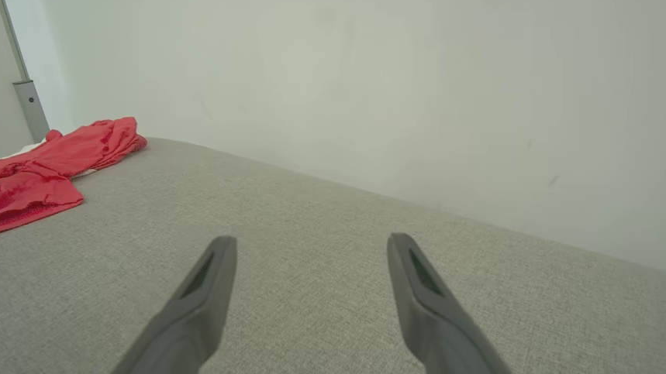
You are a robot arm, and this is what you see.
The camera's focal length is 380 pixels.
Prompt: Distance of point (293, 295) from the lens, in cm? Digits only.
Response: 20.8

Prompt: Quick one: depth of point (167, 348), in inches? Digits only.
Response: 2.8

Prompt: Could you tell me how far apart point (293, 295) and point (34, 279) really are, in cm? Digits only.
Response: 16.2

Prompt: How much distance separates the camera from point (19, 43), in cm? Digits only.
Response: 92.8

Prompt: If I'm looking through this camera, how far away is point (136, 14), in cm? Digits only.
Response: 73.0

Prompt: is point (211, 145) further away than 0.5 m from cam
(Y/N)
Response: Y

